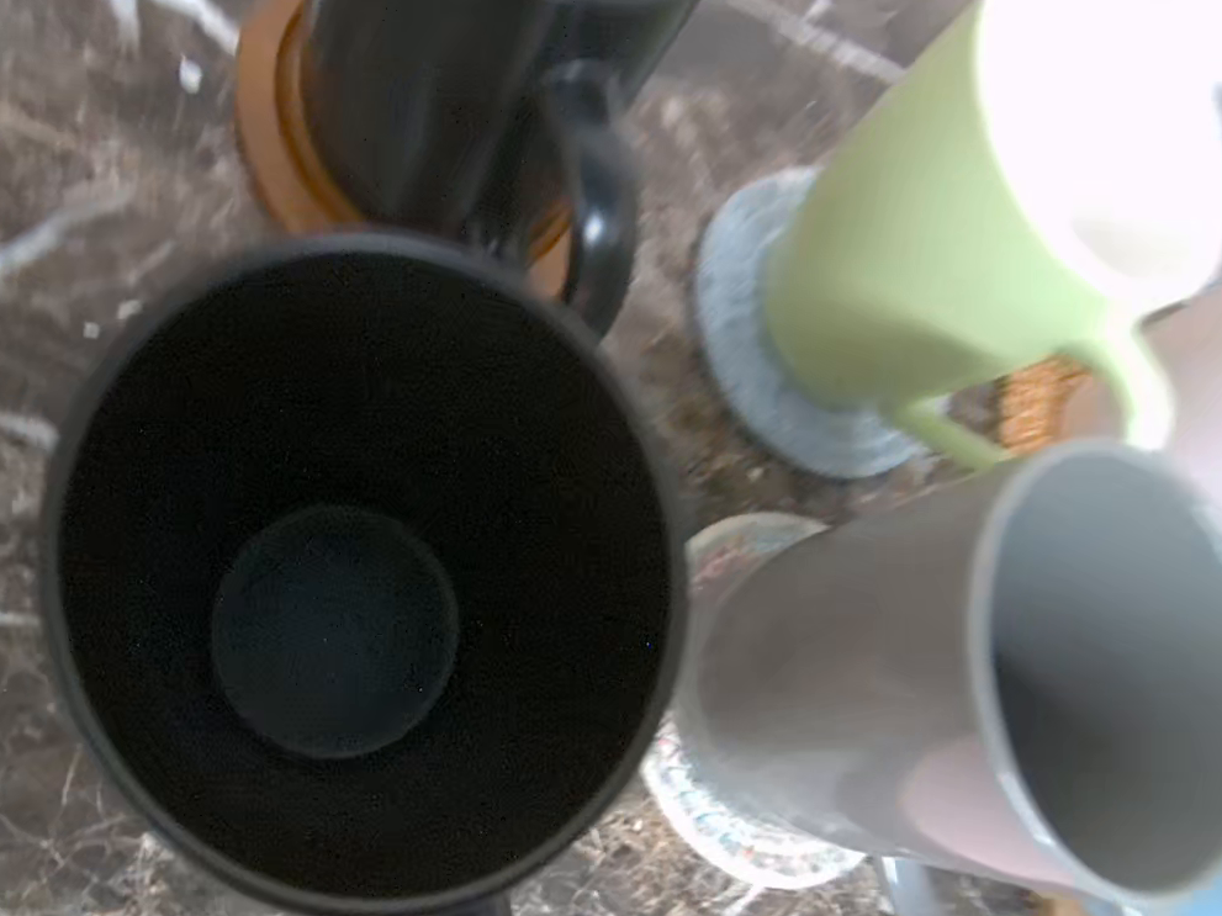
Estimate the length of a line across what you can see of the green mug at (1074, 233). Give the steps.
True size ≈ 9.2 cm
Edge pixels: (847, 135), (1201, 289)
Size in the image = √((1201 - 847)² + (289 - 135)²) = 386 px
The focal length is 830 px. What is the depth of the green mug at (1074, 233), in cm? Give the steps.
Depth = focal length · true size / size in the image = 830 · 9.2 / 386 = 19.8 cm
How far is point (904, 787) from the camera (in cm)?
16.1
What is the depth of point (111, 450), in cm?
11.0
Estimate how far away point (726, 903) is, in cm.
24.5
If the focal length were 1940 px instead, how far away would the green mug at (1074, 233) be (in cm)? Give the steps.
Depth = focal length · true size / size in the image = 1940 · 9.2 / 386 = 46.2 cm
